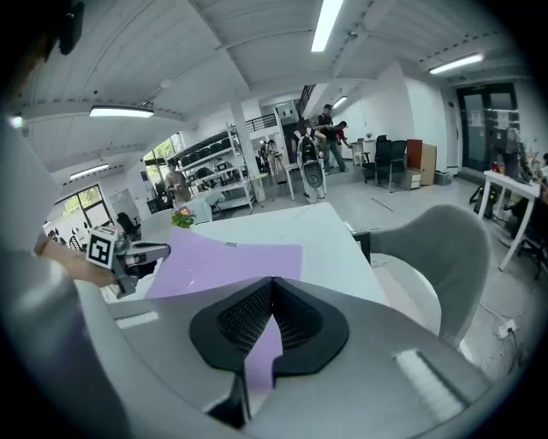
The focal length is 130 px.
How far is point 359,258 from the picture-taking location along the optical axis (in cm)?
24.2

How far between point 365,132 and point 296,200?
10.495 feet

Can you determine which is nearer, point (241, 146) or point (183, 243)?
point (183, 243)

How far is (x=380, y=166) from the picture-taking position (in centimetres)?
219.3

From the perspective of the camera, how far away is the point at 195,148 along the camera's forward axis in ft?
9.08

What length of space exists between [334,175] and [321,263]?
352.7cm

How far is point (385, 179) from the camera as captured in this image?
239.6cm

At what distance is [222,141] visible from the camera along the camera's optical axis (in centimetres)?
251.3

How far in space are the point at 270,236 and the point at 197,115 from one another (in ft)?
12.77

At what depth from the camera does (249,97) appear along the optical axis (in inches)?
97.65

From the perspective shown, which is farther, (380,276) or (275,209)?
(275,209)

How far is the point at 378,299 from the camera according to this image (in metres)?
0.15

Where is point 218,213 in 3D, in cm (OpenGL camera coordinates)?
(-142.6, -4.7, -318.2)

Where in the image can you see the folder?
[223,261]

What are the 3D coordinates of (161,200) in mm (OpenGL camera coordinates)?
(-4890, 514, -4563)

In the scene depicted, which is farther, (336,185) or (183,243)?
(336,185)

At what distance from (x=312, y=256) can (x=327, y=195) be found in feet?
8.65

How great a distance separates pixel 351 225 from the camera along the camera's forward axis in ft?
5.17
